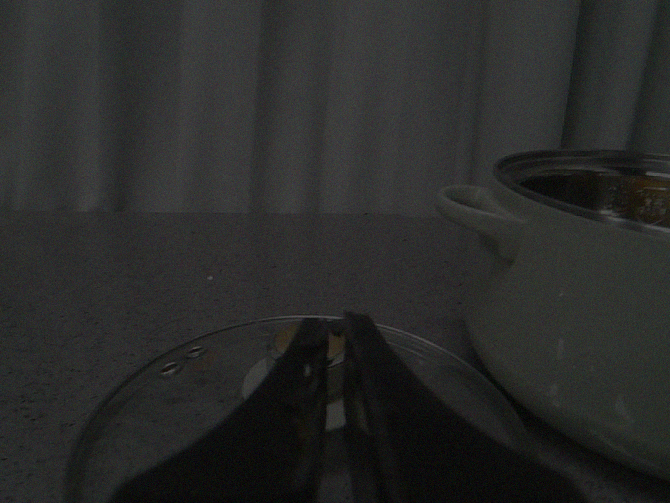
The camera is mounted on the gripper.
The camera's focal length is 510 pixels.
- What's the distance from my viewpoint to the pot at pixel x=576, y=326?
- 26 cm
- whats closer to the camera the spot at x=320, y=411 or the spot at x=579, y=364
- the spot at x=320, y=411
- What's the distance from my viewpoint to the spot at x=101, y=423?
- 30 cm
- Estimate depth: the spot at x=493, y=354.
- 31 cm
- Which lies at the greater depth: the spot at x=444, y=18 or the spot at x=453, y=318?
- the spot at x=444, y=18
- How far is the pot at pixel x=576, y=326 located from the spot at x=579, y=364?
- 2 cm
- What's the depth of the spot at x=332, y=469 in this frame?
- 27 cm
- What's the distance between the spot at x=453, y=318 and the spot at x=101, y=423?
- 27 cm
